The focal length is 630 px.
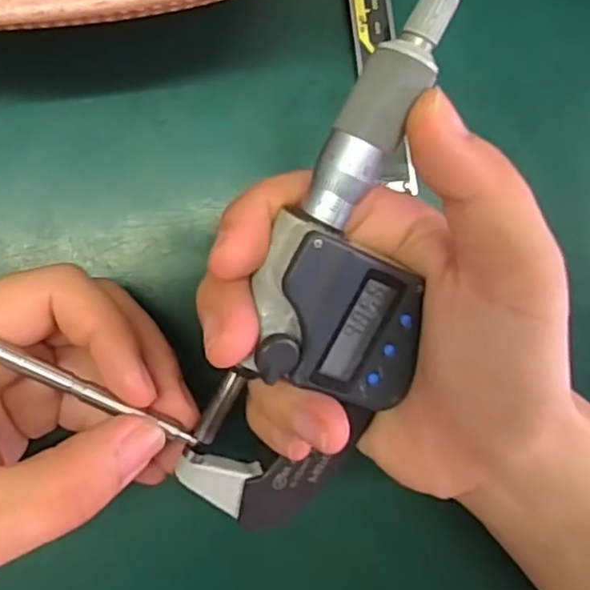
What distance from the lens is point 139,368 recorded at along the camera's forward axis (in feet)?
0.576

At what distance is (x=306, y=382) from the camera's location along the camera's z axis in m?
0.179

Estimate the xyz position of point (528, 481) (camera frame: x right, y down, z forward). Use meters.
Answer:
(0.062, 0.049, 0.195)

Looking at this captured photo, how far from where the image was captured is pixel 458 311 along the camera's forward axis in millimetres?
175

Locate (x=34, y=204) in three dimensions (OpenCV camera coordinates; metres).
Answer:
(-0.102, -0.036, 0.230)

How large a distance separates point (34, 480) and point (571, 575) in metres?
0.160

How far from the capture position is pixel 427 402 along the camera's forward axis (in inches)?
7.48

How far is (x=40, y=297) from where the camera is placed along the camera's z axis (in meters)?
0.169

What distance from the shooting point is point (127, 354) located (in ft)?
0.575

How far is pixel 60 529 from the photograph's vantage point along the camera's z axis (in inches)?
6.34

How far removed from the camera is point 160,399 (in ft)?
0.607

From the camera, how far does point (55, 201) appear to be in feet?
0.759

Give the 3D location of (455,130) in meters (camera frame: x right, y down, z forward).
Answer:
(0.038, -0.042, 0.158)
